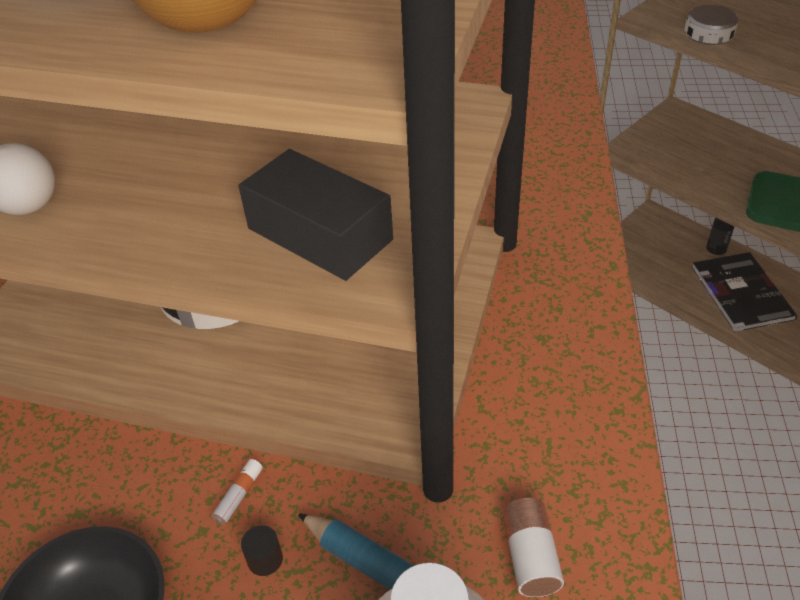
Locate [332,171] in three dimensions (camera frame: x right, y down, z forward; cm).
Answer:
(-3.8, -7.2, 47.0)

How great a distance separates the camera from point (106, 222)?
50.0cm

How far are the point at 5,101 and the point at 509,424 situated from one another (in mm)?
426

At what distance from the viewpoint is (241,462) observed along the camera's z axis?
55.2cm

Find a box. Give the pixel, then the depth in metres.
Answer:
[317, 213], 0.444 metres

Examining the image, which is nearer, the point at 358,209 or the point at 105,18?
the point at 105,18

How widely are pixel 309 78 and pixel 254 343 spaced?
0.287 meters

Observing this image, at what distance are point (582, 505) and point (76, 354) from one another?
0.369 metres

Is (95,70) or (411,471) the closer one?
(95,70)

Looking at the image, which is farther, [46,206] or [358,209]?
[46,206]

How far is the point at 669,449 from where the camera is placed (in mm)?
1590

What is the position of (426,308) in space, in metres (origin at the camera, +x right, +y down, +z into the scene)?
(0.013, 0.004, 0.399)

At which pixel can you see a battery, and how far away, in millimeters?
(237,491), 525 millimeters

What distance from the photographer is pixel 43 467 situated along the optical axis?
0.556 metres

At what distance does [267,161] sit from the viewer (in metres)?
0.536

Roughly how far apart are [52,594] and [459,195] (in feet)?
1.102

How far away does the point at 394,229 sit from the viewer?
484 millimetres

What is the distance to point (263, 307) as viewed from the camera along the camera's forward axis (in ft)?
1.466

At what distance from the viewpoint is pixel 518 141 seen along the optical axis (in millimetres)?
606
